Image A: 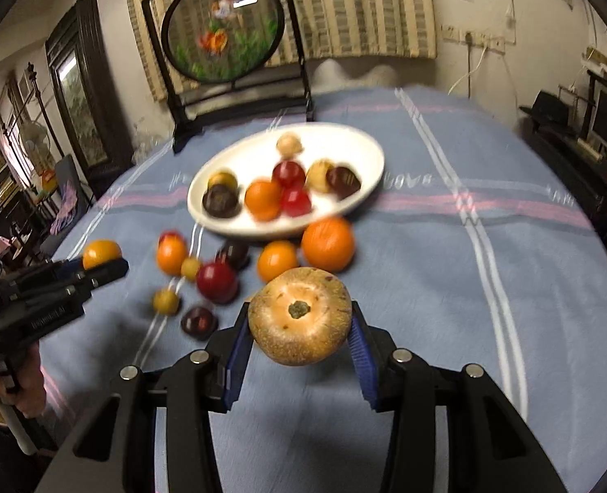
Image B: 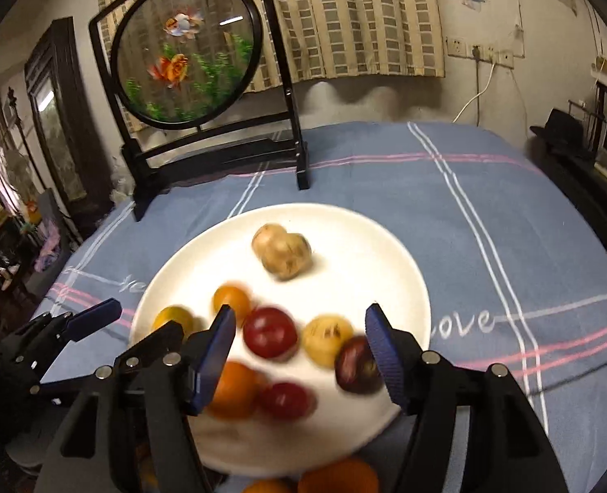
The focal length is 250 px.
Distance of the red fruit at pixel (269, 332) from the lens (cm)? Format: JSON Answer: {"value_cm": 15.8}
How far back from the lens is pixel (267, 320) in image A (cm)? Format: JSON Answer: {"value_cm": 9.9}
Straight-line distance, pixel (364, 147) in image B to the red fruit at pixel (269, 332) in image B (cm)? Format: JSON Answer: {"value_cm": 37.4}
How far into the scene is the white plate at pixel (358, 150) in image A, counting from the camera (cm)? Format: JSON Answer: {"value_cm": 32.6}
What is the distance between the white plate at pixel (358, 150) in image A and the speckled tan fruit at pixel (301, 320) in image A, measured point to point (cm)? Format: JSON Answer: {"value_cm": 29.1}
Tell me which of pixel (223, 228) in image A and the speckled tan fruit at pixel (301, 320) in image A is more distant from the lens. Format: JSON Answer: {"value": "pixel (223, 228) in image A"}
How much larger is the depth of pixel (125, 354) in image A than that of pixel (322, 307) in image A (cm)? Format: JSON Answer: {"value_cm": 8.7}
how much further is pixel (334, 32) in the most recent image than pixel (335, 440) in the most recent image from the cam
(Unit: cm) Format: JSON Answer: {"value_cm": 51.6}
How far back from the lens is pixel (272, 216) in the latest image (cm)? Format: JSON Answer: {"value_cm": 27.7}
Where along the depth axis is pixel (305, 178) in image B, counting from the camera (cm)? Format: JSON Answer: {"value_cm": 37.3}
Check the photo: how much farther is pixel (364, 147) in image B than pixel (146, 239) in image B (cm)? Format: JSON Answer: {"value_cm": 7.1}
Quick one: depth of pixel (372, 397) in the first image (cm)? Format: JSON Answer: {"value_cm": 6.6}
